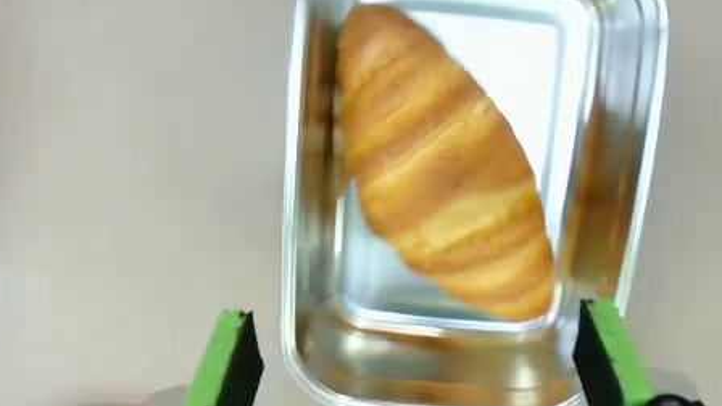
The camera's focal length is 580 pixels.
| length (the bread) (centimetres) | 14.3 |
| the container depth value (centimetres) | 21.6 |
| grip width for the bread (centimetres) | 6.3 |
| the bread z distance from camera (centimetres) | 20.5 |
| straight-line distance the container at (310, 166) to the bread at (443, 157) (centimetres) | 5.0 |
